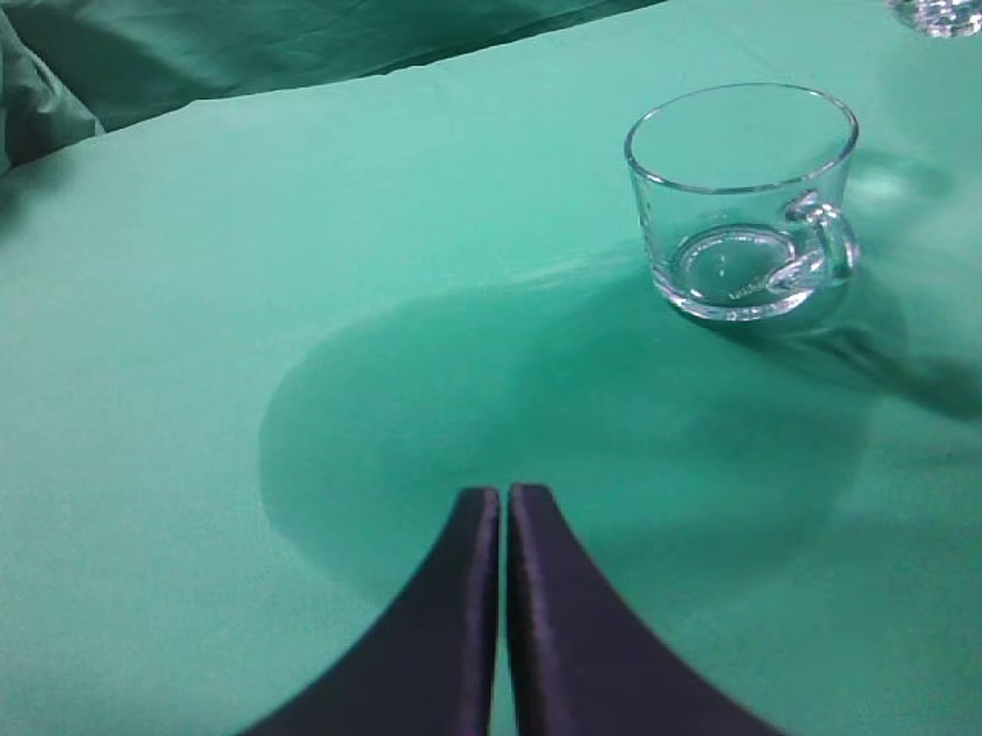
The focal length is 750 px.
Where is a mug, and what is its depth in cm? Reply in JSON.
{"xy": [740, 200], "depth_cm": 28.9}
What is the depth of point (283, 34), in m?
0.692
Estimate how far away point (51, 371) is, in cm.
41.2
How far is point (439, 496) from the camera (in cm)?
30.2
